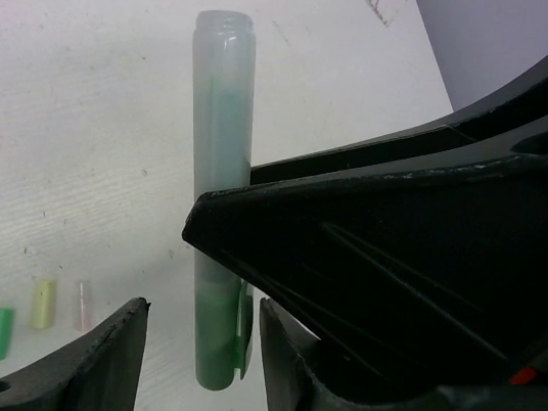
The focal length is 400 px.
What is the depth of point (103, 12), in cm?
30.2
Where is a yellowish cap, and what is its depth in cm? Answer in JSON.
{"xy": [43, 313], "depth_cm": 25.2}
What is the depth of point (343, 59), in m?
0.436
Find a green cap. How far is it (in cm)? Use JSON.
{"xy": [0, 328], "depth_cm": 23.7}
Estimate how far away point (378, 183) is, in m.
0.085
